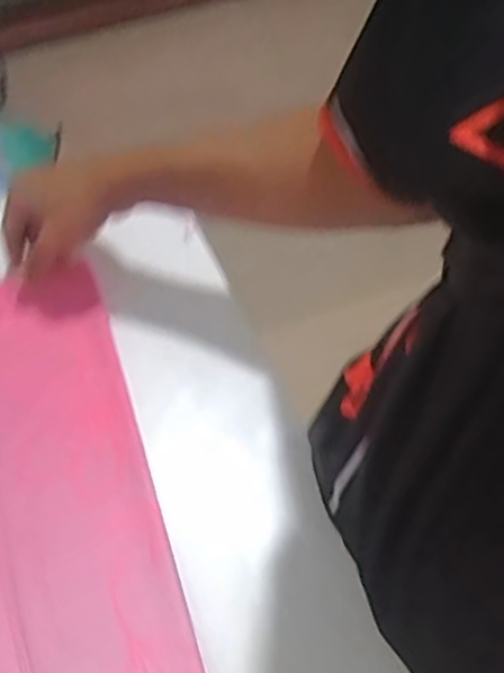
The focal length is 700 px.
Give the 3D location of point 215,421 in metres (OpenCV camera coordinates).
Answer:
(-0.034, 0.080, 0.627)

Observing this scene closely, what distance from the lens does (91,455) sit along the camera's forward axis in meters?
0.600

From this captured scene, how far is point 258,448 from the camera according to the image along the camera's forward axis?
615 mm

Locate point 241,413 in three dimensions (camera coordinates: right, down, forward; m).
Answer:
(-0.011, 0.073, 0.629)

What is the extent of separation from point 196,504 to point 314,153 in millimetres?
283

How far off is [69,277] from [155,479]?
19.2cm

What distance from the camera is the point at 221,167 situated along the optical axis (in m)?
0.559

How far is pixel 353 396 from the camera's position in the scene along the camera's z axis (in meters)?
0.510

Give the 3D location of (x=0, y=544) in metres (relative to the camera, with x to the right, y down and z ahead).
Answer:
(-0.209, 0.172, 0.547)

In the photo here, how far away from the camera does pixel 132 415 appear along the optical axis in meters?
0.620

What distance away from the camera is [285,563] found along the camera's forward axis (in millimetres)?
553

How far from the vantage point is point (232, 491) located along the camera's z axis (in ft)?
1.947

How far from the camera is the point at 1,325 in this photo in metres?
0.639

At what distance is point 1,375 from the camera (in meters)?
0.615
